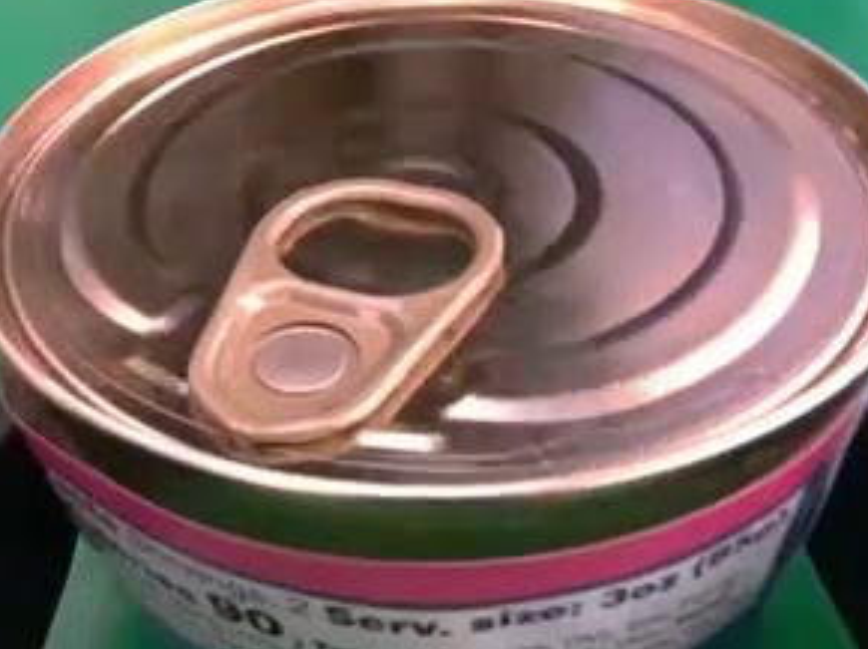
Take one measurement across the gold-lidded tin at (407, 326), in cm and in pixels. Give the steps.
Physical size ≈ 8.1 cm
Edges: (0, 134), (811, 518)
Size in pixels = √((811 - 0)² + (518 - 134)²) = 897 px
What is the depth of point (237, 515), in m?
0.067
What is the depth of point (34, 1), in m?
0.266
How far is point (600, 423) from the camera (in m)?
0.068
